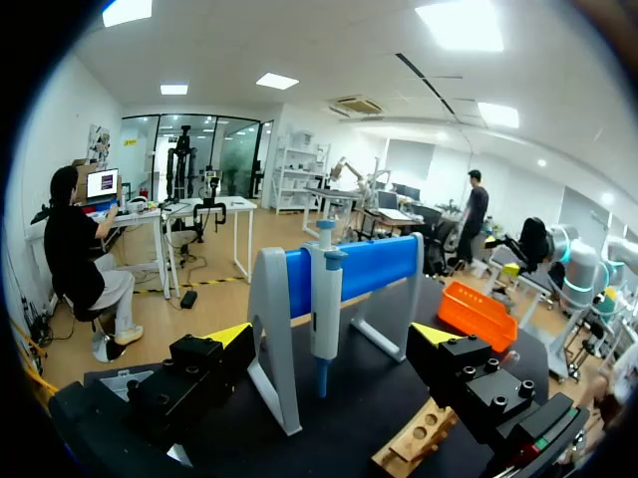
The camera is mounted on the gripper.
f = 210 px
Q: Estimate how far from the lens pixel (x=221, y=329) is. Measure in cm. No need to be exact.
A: 129 cm
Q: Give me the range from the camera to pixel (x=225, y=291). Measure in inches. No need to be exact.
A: 67 in
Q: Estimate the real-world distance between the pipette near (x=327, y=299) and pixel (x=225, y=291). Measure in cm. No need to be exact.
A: 179 cm
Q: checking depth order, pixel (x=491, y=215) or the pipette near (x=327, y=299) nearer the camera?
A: the pipette near (x=327, y=299)
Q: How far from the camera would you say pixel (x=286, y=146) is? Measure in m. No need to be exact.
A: 4.03 m
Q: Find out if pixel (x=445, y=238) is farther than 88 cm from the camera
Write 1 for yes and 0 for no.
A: 1
